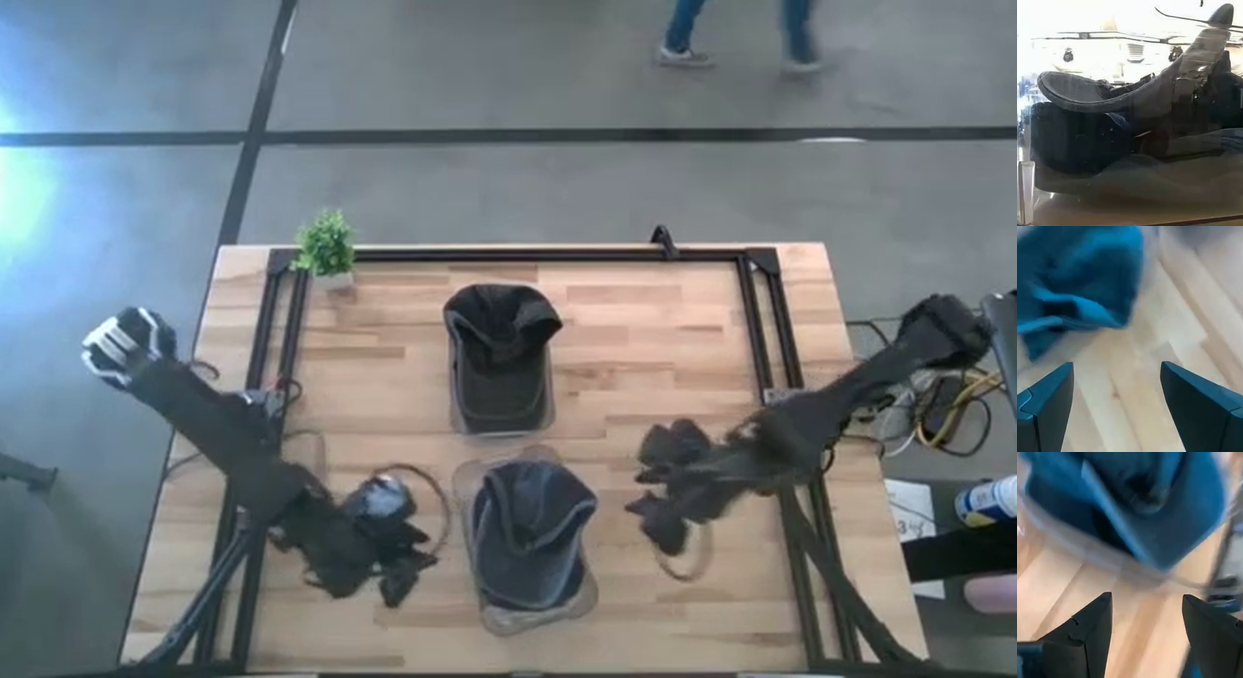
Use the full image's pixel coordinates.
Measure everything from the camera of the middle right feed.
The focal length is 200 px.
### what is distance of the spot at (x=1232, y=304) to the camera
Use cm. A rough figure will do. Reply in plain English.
The depth of the spot at (x=1232, y=304) is 26 cm.

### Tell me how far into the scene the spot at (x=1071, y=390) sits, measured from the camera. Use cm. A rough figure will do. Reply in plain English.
The spot at (x=1071, y=390) appears at a camera distance of 9 cm.

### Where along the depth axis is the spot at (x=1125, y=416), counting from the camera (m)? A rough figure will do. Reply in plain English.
The spot at (x=1125, y=416) is at a depth of 0.26 m.

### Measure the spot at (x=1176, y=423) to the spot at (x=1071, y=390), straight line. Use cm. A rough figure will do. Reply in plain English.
Measured point to point, the spot at (x=1176, y=423) and the spot at (x=1071, y=390) are 5 cm apart.

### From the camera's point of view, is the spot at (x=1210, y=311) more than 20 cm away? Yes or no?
yes

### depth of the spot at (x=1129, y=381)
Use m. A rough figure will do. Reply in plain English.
From where the picture was taken, the spot at (x=1129, y=381) is about 0.27 m away.

